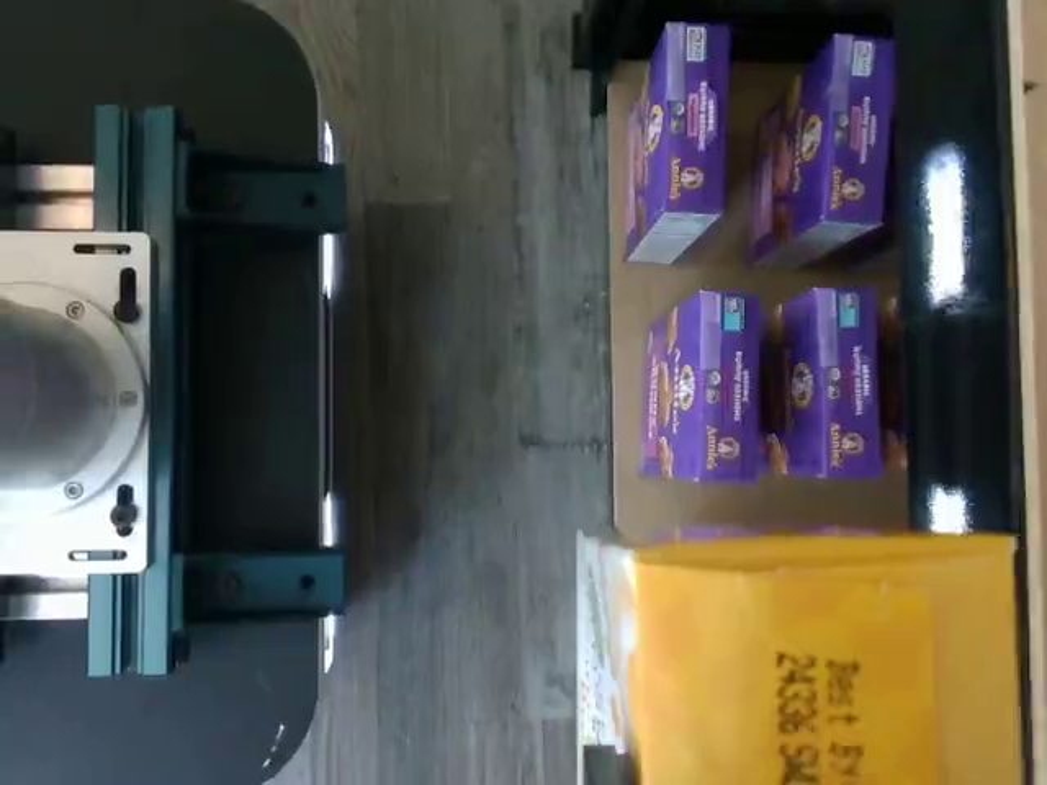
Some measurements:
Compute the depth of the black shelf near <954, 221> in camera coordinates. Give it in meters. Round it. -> 0.29 m
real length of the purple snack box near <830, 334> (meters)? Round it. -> 0.14 m
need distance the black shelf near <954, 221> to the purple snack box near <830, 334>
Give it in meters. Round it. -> 0.44 m
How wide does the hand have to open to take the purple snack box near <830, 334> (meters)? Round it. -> 0.07 m
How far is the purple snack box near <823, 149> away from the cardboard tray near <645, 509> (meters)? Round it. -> 0.36 m
